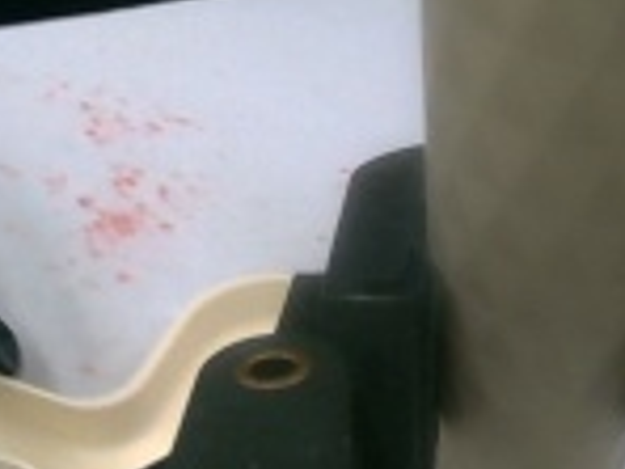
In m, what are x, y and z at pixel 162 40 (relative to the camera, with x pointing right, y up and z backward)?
(-0.077, 0.104, -0.503)

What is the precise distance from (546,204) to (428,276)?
1.7cm

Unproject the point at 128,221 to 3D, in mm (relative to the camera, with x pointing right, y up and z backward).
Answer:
(-70, 5, -374)

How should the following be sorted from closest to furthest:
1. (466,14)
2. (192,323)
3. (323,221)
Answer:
(466,14) < (192,323) < (323,221)

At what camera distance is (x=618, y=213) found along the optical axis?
71 millimetres

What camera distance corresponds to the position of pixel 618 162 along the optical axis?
0.068 metres

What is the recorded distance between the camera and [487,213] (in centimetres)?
7.5

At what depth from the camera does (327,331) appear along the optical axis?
0.257 feet

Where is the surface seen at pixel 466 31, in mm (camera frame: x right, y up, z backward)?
(12, 15, -67)

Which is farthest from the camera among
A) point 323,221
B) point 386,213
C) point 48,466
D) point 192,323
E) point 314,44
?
point 314,44

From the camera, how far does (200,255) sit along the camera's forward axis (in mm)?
358

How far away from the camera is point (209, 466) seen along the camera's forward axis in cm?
6.3

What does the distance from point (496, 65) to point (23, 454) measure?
0.248 metres

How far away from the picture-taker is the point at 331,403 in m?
0.068

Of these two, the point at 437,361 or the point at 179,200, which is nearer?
the point at 437,361

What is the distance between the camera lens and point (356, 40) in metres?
0.510

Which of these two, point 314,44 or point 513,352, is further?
point 314,44

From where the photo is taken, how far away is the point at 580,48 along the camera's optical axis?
0.205 feet

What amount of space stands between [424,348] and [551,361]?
0.039 ft

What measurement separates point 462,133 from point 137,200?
324mm

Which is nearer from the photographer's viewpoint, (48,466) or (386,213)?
(386,213)

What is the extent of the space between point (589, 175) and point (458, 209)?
0.041 feet
